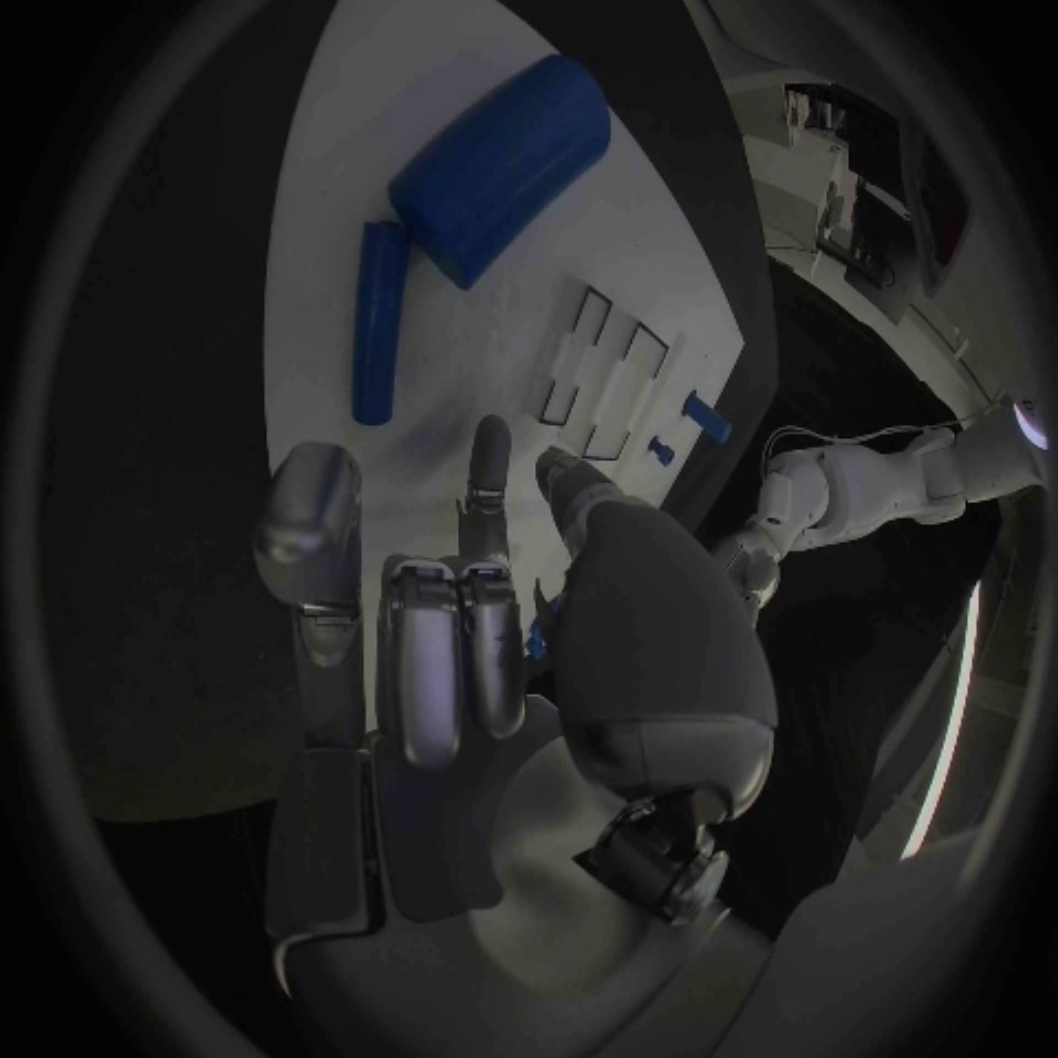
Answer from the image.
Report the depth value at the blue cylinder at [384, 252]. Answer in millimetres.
Approximately 62mm.

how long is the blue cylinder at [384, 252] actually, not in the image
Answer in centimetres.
About 5.1cm.

